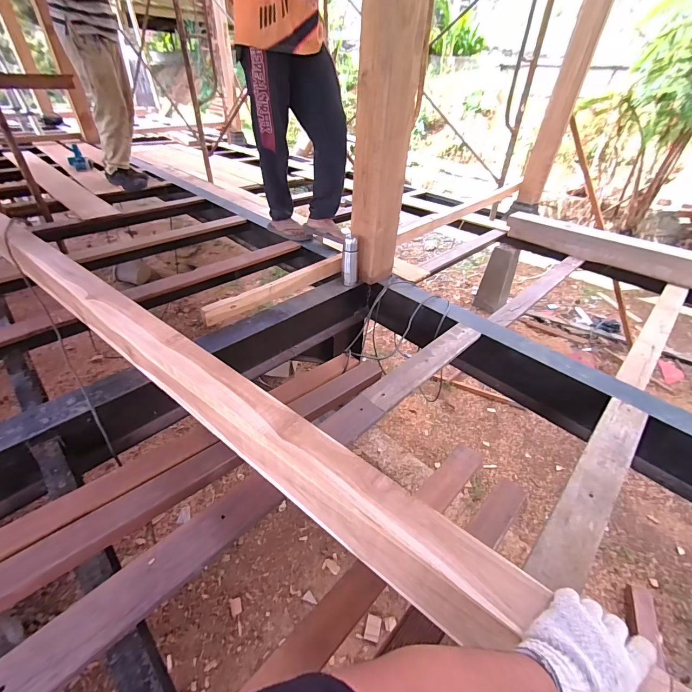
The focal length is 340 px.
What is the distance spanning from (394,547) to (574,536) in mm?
421

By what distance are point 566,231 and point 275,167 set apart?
1.92 metres

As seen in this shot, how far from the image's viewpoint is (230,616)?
1.31 m

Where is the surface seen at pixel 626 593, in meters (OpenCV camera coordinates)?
(1.175, 1.039, 1.435)

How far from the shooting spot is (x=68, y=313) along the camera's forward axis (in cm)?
127.2

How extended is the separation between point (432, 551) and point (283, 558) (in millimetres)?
1236

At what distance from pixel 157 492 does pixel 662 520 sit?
230.5 cm

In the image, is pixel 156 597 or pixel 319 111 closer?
pixel 156 597

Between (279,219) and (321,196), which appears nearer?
(321,196)

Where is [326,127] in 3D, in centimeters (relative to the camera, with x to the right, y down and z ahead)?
(-8.9, -102.5, 160.6)

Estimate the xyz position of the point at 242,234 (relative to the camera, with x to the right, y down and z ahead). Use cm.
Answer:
(-69.7, -74.9, 231.2)

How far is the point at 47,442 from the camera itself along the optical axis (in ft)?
2.92

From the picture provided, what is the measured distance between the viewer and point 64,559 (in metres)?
0.65

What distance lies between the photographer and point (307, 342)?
1.51 meters

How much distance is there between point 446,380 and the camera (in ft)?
7.86

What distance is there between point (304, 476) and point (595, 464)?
2.306 feet

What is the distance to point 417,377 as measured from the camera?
1033 mm

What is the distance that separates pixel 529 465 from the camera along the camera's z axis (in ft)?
6.29

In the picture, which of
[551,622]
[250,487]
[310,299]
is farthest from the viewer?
[310,299]

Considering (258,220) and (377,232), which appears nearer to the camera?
(377,232)

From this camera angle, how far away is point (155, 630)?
1283 mm

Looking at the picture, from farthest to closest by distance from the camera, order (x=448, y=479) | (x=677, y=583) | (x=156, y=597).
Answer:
(x=677, y=583), (x=448, y=479), (x=156, y=597)

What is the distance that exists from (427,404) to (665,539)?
4.284ft
